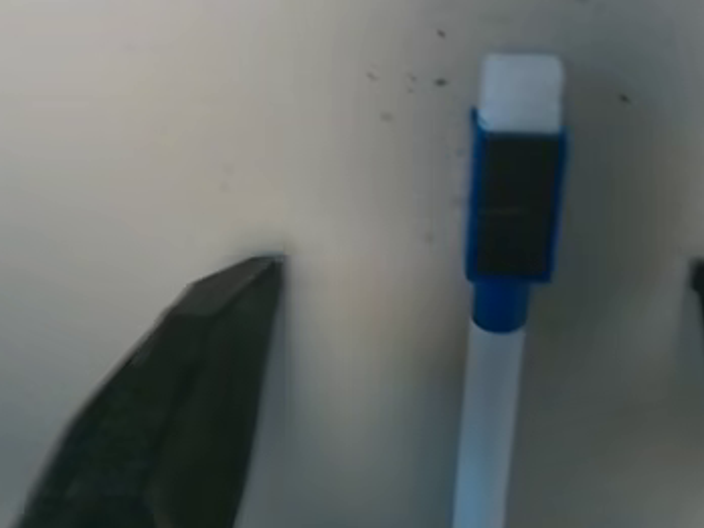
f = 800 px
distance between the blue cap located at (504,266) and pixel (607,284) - 1.9 centimetres.
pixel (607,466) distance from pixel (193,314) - 8.6 centimetres.
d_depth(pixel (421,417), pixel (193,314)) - 4.0 centimetres.
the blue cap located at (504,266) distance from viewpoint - 12.0 centimetres.
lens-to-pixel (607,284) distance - 12.6 centimetres.
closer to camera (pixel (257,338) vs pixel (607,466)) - Pixel (257,338).
